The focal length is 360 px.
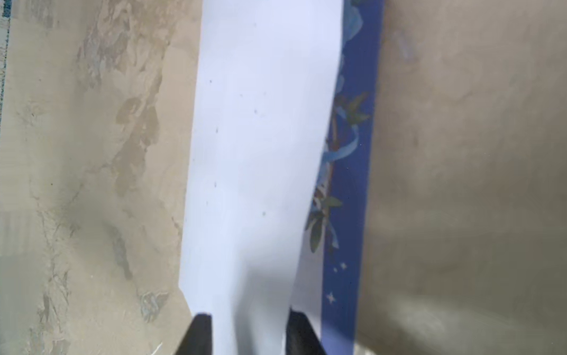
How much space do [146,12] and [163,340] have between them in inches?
6.07

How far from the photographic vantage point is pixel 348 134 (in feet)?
0.35

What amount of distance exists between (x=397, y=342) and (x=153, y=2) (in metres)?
0.17

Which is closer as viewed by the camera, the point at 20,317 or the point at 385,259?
the point at 385,259

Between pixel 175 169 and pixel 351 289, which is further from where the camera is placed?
pixel 175 169

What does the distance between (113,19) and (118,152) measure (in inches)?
3.00

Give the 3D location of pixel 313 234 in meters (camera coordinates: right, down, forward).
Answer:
(0.009, 0.016, 0.116)

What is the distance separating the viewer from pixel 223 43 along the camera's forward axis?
5.20 inches

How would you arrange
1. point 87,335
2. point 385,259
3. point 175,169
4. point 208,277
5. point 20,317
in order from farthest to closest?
point 20,317 → point 87,335 → point 175,169 → point 208,277 → point 385,259

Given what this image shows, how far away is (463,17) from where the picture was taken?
8.6 cm

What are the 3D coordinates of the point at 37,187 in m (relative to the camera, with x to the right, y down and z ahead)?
(-0.217, 0.008, 0.297)

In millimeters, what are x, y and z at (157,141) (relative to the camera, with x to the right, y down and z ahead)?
(-64, -17, 172)

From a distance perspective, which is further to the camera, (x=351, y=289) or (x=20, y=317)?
(x=20, y=317)

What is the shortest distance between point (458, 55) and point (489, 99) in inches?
0.47

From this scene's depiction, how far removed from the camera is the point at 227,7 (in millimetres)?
129

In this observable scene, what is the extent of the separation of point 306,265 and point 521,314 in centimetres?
5.5

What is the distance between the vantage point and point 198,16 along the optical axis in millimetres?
149

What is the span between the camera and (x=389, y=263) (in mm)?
102

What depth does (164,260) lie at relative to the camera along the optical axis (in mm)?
172

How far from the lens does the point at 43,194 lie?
0.29 m

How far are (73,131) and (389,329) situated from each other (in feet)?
0.78

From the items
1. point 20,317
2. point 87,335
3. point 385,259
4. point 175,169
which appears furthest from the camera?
point 20,317

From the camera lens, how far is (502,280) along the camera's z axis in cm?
8.6
